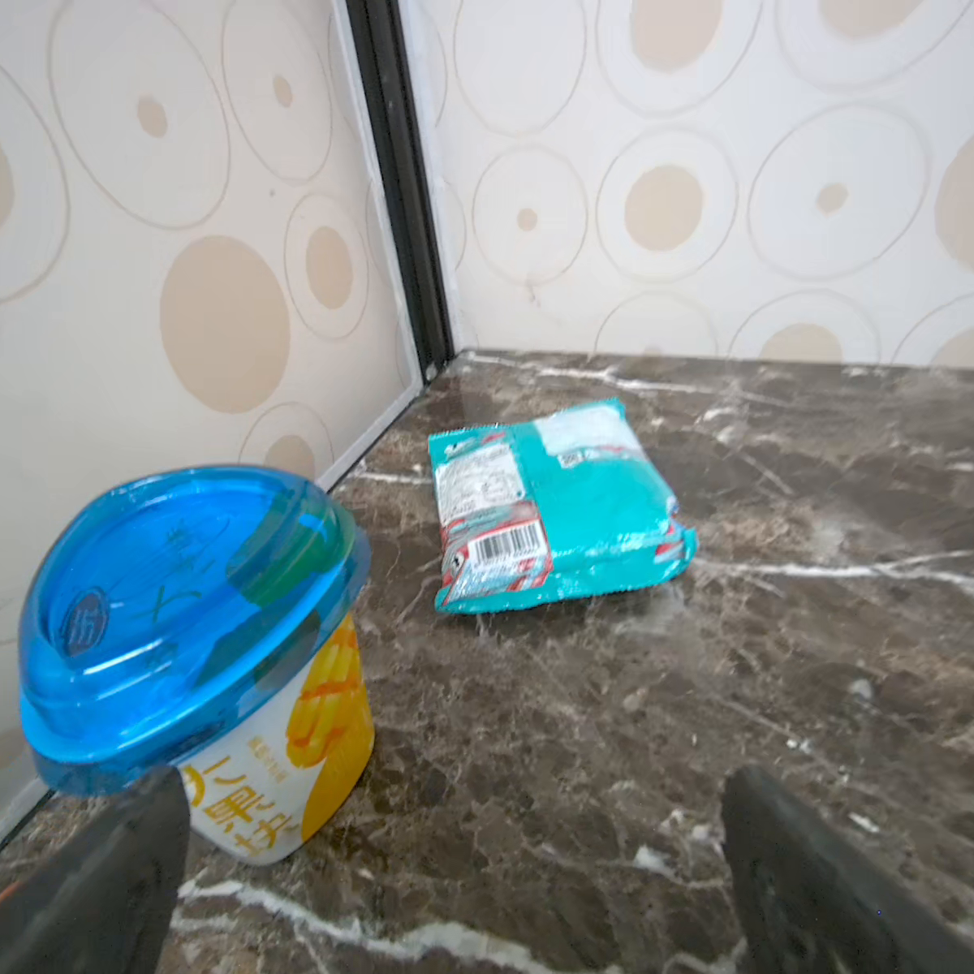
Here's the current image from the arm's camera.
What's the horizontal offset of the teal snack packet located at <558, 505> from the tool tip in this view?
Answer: right by 5.3 cm
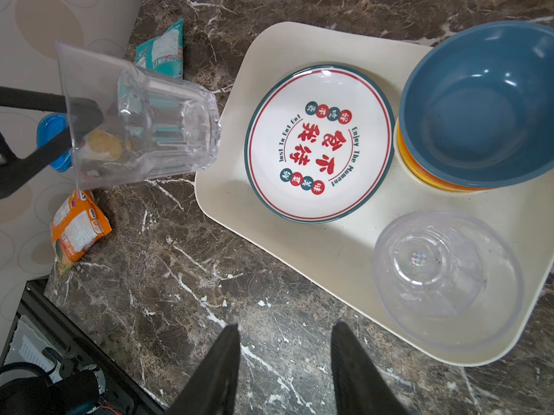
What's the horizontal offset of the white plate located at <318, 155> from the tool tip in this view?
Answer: right by 4.7 cm
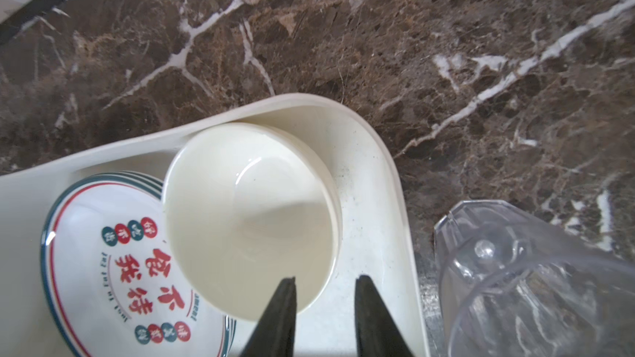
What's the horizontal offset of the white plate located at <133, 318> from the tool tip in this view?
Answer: left by 18.5 cm
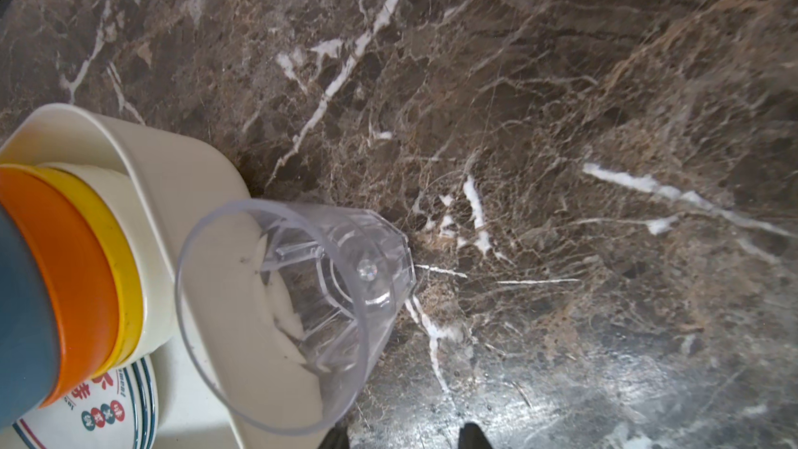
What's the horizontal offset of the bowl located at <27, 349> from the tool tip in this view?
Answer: left by 14.8 cm
